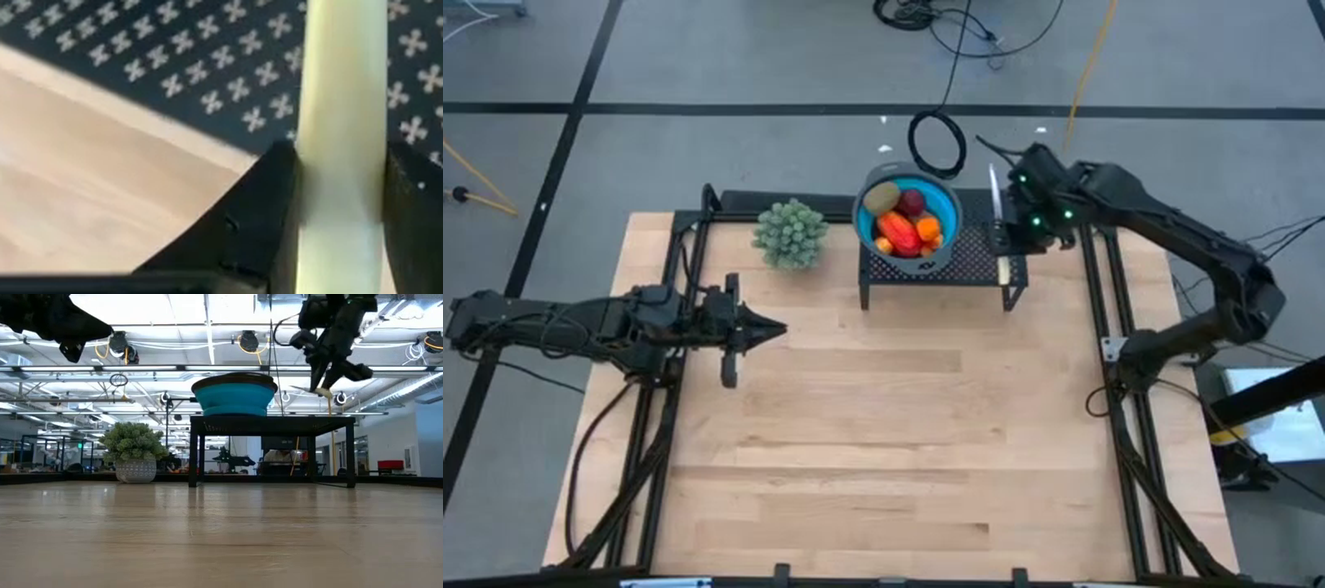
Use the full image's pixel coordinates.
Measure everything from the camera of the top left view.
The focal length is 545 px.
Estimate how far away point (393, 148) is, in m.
0.101
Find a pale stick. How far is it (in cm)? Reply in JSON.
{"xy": [342, 103], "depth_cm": 9.8}
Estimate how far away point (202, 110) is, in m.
0.184
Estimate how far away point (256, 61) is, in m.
0.173
